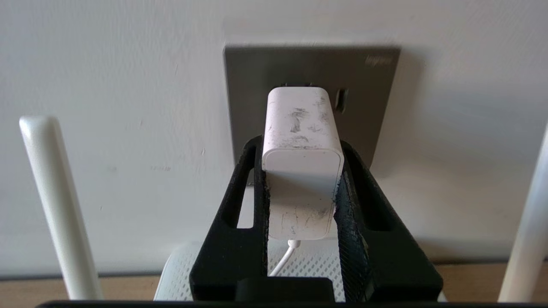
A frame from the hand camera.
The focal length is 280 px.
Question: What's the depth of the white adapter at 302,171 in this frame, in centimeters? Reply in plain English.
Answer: The camera sees the white adapter at 302,171 at a depth of 10.3 centimeters.

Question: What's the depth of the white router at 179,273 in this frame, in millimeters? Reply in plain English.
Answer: Looking through the camera, the white router at 179,273 is about 216 millimeters away.

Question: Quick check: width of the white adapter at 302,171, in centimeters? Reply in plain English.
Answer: Side to side, the width of the white adapter at 302,171 is about 3.0 centimeters.

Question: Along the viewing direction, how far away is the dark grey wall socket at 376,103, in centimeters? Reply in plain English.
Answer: The depth of the dark grey wall socket at 376,103 is 15.8 centimeters.

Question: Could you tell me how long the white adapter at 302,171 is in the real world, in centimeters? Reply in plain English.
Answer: Measured along its longest side, the white adapter at 302,171 is about 7.4 centimeters.

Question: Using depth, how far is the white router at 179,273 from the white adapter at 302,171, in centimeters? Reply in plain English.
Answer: The vector from the white router at 179,273 to the white adapter at 302,171 has a length of 16.5 centimeters.

